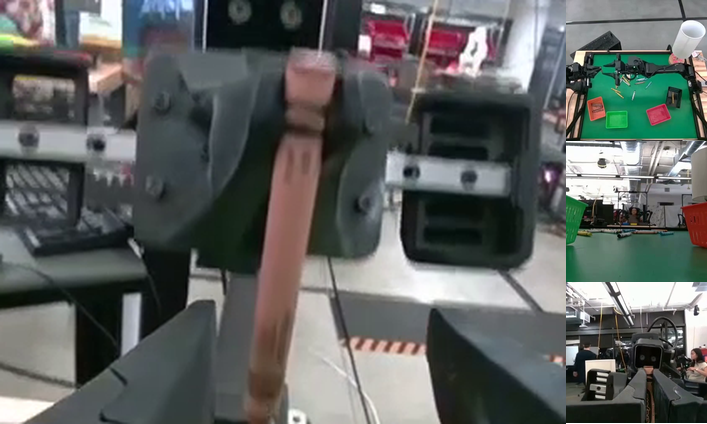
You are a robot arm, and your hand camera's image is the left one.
How far apart are the jaw tips and the reddish-brown crayon at x=285, y=252, in centimeters? Round it. Reply in plain English.
Answer:
roughly 2 centimeters
